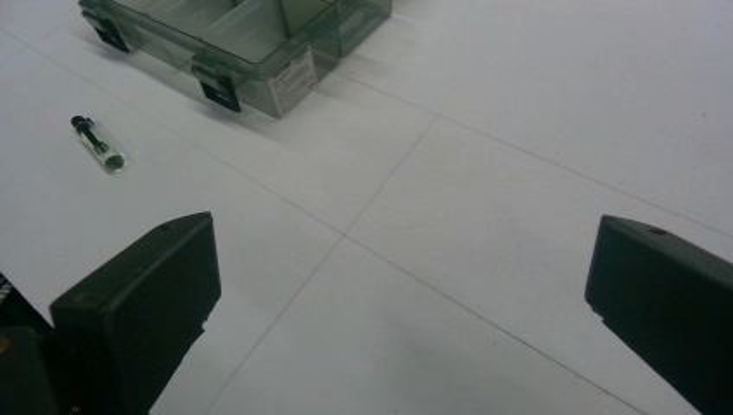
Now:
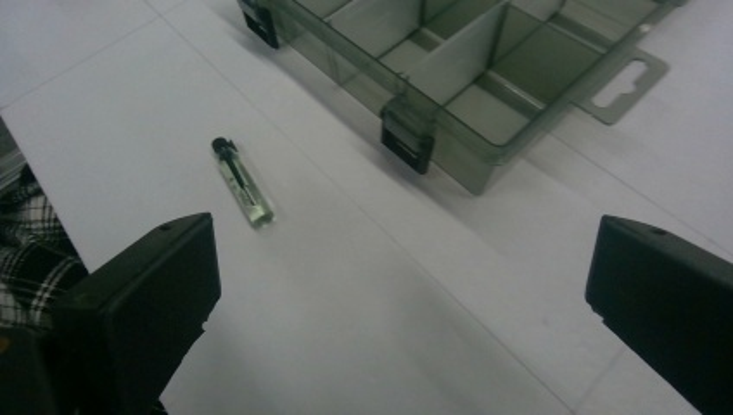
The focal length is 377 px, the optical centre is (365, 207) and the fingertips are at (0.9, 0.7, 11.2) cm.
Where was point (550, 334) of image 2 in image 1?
[329, 192]
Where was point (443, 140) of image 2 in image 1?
[238, 79]
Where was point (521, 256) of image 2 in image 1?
[310, 150]
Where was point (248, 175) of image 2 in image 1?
[103, 137]
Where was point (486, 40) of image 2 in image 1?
[273, 13]
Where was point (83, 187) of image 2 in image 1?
out of view
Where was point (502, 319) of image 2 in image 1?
[295, 190]
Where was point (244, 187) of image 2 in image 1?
[97, 143]
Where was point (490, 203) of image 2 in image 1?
[289, 121]
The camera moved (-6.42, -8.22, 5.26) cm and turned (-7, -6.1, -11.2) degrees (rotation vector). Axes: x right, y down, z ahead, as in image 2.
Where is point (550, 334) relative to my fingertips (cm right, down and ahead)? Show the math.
Match in image 1: (329, 192)
Lens distortion: small
Without the rotation = (329, 192) rotated by (7, 6.1, 11.2) degrees = (377, 143)
Disparity in y = 143 - 334 = -191 px
Pixels from centre = 143 - 207 = -64 px
Depth = (focal length * move down - pixels from centre * move ahead) / disparity = (377 * (-8.22) - (-64) * 5.26) / (-191) = (-3098.94 - (-336.64)) / (-191) = -2762.3 / (-191) = 14.5 cm
Right of the camera = (x - centre x) * depth / focal length = (550 - 365) * 14.5 / 377 = 7.1 cm
Down from the camera = (y - centre y) * depth / focal length = (334 - 207) * 14.5 / 377 = 4.9 cm
From the fingertips = (right, down, depth) - fingertips = (7.1, 4.9, 14.5) - (0.9, 0.7, 11.2) = (6.2, 4.2, 3.3) cm
If I closed now, would that point be between the fingertips? no
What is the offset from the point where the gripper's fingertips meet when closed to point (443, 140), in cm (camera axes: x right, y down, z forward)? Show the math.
Match in image 1: (238, 79)
Lens distortion: small
Without the rotation = (238, 79) rotated by (7, 6.1, 11.2) degrees = (308, 10)
Disparity in x = 308 - 443 = -135 px
Pixels from centre = 308 - 365 = -57 px
Depth = (focal length * move right - pixels from centre * move ahead) / disparity = (377 * (-6.42) - (-57) * 5.26) / (-135) = (-2420.34 - (-299.82)) / (-135) = -2120.52 / (-135) = 15.7 cm
Right of the camera = (x - centre x) * depth / focal length = (443 - 365) * 15.7 / 377 = 3.2 cm
Down from the camera = (y - centre y) * depth / focal length = (140 - 207) * 15.7 / 377 = -2.8 cm
From the fingertips = (right, down, depth) - fingertips = (3.2, -2.8, 15.7) - (0.9, 0.7, 11.2) = (2.3, -3.5, 4.5) cm
If I closed now, would that point be between the fingertips? no
